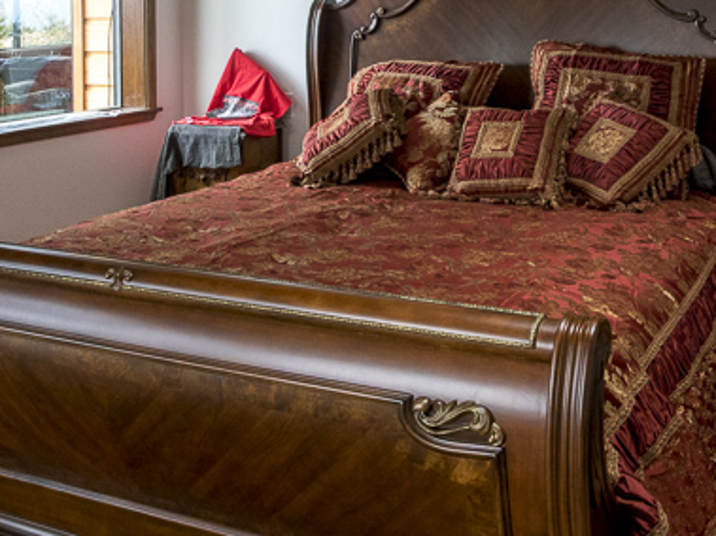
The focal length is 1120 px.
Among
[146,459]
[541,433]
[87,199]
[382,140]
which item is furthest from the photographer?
[87,199]

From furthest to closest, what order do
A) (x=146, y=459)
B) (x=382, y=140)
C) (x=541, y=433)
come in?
(x=382, y=140)
(x=146, y=459)
(x=541, y=433)

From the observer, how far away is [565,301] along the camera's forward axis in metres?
2.42

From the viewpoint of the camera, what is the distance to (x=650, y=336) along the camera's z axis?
243 centimetres

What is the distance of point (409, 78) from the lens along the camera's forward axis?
414 centimetres

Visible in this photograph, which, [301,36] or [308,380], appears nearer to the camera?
[308,380]

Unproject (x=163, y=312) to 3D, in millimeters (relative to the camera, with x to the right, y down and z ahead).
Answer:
(-373, 83, 2211)

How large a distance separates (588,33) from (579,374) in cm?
262

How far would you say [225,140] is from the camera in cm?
466

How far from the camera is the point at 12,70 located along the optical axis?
4747 millimetres

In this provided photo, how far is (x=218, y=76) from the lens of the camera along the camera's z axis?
16.7ft

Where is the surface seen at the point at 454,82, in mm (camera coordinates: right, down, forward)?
(360, -694, 4125)

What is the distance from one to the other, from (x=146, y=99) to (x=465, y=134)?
1815 mm

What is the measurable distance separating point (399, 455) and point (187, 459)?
0.50 meters

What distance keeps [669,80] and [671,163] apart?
0.41 metres

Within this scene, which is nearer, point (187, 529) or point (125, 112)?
point (187, 529)

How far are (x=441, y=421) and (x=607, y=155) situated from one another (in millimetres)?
1881

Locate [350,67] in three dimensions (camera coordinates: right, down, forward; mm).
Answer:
(-31, -840, 4639)

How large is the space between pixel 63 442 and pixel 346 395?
760mm

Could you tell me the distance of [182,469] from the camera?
7.46 ft

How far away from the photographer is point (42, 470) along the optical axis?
100 inches

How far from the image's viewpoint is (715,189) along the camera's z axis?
12.3ft
